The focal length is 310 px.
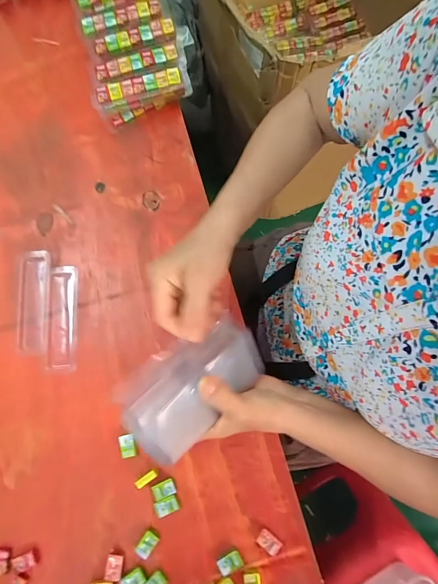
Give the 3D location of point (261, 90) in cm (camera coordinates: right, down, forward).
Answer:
(8.5, -40.7, 62.3)

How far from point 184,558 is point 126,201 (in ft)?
1.481

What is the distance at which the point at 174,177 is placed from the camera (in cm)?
44.2

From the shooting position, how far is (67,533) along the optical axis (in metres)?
0.355

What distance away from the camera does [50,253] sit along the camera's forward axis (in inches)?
16.70

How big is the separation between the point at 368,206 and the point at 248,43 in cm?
49.2

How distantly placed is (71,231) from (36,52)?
1.015 ft

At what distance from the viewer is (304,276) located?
1.124 feet

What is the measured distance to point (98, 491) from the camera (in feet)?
1.190

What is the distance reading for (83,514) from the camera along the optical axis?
358mm

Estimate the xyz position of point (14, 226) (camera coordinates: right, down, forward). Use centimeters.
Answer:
(-28.9, -9.2, 43.5)

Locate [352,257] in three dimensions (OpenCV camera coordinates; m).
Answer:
(0.122, -0.032, 0.282)

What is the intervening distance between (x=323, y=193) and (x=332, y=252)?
88.5 cm

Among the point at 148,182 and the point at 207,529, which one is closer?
the point at 207,529

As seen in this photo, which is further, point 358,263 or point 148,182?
point 148,182

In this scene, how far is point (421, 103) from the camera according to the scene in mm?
202

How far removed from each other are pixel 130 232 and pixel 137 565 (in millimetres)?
398

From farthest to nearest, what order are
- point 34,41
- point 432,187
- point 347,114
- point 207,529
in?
point 34,41 > point 207,529 > point 347,114 > point 432,187

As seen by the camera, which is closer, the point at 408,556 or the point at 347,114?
the point at 347,114

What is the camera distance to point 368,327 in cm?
27.5

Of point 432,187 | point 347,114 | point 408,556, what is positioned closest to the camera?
point 432,187

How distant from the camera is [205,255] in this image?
274 mm

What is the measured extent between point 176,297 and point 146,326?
0.475 feet
